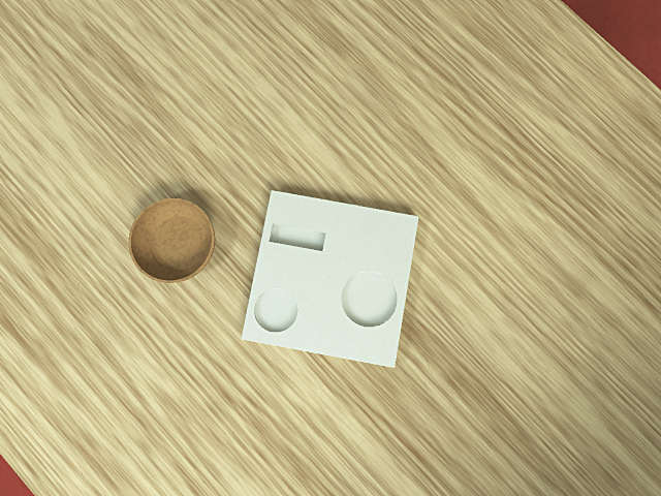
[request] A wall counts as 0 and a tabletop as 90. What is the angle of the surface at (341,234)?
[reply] 90 deg
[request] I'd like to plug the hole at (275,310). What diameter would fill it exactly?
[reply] 4.2 centimeters
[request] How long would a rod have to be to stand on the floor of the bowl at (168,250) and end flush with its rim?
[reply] 2.1 centimeters
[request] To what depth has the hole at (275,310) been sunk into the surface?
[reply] 0.6 centimeters
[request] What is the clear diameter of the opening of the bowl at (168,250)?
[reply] 7.7 centimeters
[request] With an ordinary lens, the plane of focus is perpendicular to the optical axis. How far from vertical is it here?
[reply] 83 deg
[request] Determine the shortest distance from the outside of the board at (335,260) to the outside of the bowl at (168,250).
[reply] 4.2 centimeters
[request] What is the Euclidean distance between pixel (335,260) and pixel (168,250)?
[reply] 16.7 centimeters
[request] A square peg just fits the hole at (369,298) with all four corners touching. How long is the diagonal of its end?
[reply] 5.3 centimeters
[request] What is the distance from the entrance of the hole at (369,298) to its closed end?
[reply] 0.7 centimeters
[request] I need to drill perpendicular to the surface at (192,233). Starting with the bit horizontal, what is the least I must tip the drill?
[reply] 90 deg
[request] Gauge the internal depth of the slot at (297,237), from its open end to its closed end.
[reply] 1.0 centimeters
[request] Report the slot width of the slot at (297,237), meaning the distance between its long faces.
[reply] 1.8 centimeters
